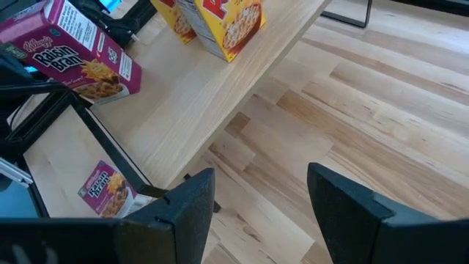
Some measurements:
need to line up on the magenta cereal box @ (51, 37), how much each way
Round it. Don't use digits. Left by nineteen centimetres and up by six centimetres
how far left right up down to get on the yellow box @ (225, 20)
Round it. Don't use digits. Left by two centimetres and up by eight centimetres
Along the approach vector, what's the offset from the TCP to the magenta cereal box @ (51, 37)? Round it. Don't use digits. Fifteen centimetres
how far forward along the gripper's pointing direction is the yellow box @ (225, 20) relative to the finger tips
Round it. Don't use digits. Eighteen centimetres
